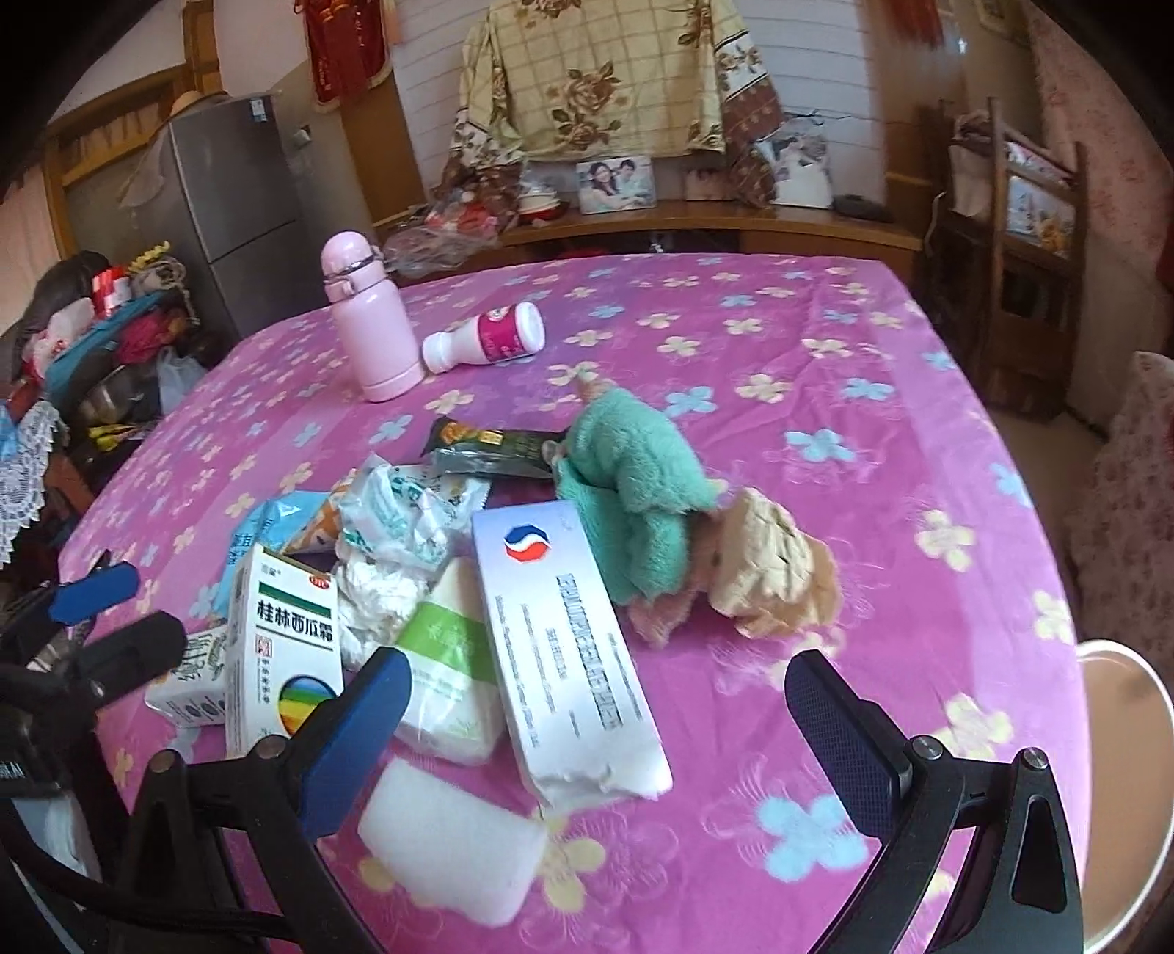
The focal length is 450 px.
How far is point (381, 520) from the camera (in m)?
0.187
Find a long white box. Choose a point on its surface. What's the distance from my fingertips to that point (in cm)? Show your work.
Where the fingertips would meet: pixel (597, 642), depth: about 12.9 cm
Long white box: pixel (566, 646), depth: about 15.4 cm
Forward = object depth - fingertip depth = 15.4 - 12.9 = 2.5 cm
Right of the fingertips: about -1.1 cm
Down from the fingertips: about 0.9 cm
Total distance = sqrt(forward^2 + right^2 + down^2) = sqrt(2.5^2 + (-1.1)^2 + 0.9^2) = 2.9 cm
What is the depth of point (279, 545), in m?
0.235
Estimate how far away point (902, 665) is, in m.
0.148
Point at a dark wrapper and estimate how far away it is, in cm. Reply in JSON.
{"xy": [492, 448], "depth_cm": 24.6}
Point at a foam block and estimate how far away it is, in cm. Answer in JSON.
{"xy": [456, 859], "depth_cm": 10.5}
